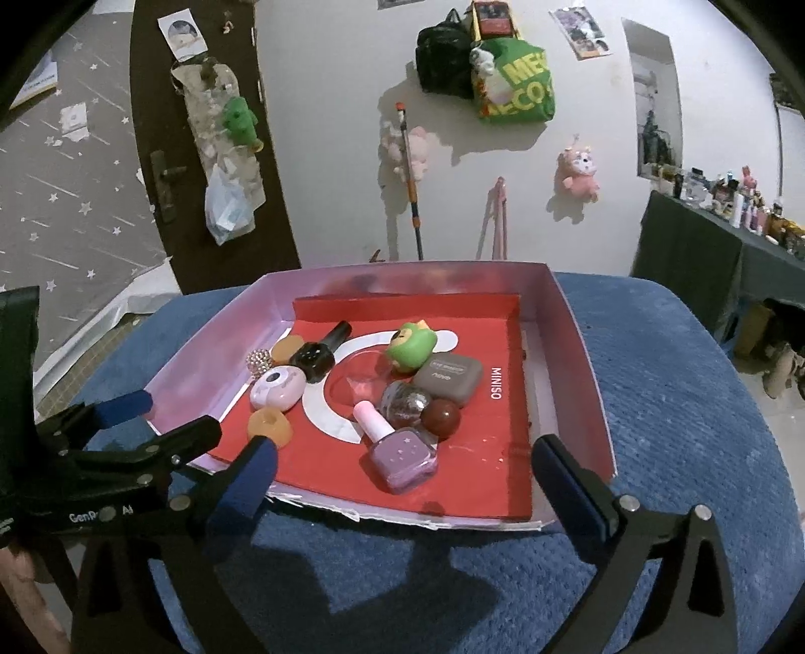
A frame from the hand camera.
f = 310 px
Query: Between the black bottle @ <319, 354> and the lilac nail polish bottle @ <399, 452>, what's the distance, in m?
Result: Around 0.132 m.
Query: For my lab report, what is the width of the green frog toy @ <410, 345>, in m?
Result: Around 0.043 m.
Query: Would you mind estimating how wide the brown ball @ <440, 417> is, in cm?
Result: Around 2.5 cm.
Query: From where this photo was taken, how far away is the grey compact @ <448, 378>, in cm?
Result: Around 23.0 cm.
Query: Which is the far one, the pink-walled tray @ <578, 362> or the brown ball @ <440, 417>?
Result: The brown ball.
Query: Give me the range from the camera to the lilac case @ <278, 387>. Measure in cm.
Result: Around 23.7 cm.
